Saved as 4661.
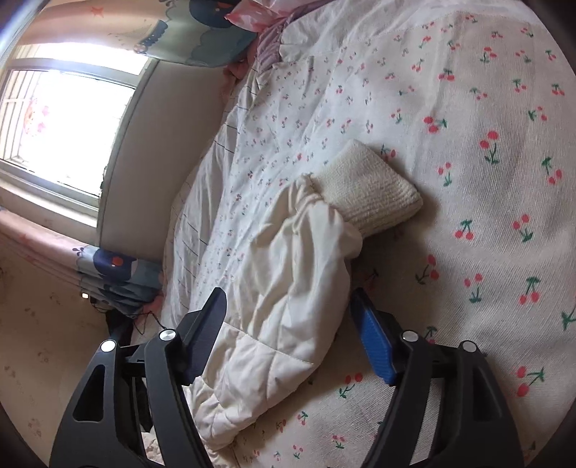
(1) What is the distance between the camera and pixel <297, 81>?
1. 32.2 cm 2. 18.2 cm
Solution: 1.
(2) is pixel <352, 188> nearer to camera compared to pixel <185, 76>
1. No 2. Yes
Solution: 2.
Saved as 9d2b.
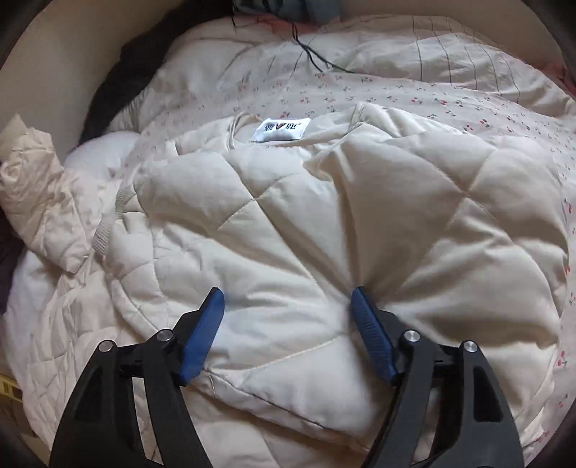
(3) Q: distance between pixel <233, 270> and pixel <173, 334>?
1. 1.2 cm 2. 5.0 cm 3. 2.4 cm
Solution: 2.
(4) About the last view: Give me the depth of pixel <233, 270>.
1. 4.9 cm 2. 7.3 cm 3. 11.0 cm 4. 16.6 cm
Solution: 3.
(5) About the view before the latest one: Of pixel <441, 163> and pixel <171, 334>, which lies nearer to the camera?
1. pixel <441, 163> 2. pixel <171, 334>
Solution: 2.
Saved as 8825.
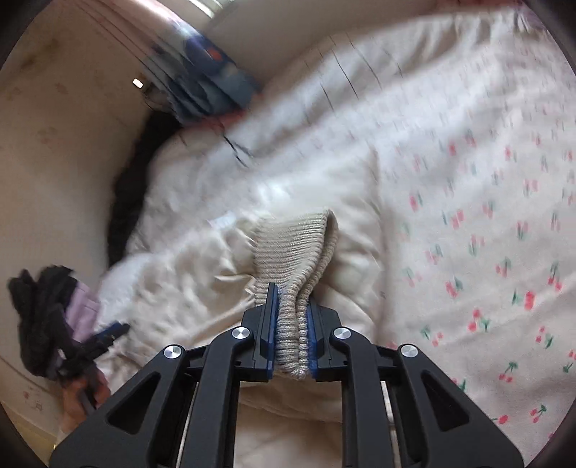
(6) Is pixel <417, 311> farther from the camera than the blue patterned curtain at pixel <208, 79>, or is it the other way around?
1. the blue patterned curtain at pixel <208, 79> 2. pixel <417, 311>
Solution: 1.
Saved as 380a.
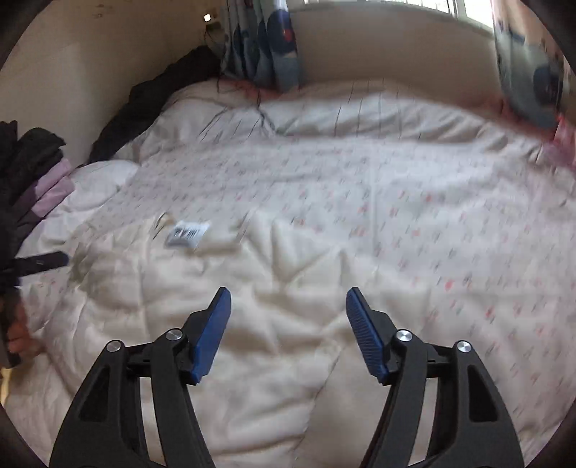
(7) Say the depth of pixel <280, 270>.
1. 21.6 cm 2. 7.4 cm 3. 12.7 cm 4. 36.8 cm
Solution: 1.
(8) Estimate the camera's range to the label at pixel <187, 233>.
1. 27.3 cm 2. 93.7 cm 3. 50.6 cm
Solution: 1.
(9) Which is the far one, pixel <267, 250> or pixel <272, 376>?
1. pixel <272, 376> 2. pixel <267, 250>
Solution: 2.
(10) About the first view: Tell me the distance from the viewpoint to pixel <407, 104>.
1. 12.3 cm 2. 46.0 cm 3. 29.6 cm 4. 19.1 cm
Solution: 1.
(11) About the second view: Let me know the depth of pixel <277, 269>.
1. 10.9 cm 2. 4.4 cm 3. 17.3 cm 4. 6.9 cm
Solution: 1.
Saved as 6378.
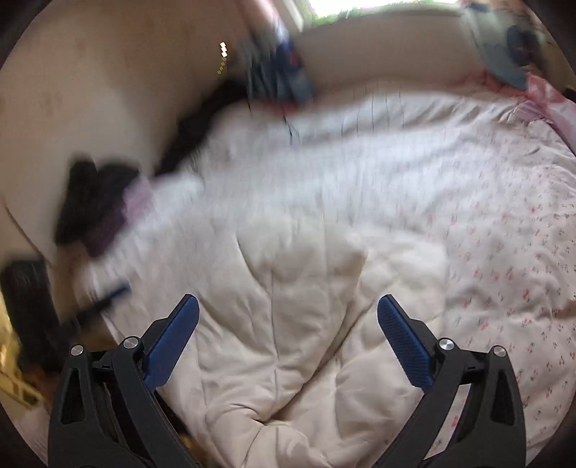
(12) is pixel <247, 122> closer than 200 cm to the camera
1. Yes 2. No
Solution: 1.
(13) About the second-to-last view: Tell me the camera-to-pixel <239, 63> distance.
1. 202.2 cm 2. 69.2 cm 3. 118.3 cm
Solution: 2.
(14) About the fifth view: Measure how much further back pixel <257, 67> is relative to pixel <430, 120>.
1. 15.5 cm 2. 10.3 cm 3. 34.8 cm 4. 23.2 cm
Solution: 3.
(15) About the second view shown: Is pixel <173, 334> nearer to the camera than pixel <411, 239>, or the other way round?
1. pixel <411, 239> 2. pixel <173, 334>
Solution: 2.
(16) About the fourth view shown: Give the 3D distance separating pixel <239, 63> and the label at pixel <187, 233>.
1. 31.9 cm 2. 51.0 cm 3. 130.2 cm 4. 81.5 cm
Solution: 4.
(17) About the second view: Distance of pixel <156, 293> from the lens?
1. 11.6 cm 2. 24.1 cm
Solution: 1.
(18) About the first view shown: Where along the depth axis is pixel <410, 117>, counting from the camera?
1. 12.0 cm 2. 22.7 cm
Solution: 1.
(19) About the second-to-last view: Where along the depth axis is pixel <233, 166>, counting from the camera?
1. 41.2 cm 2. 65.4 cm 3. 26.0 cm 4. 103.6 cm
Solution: 1.
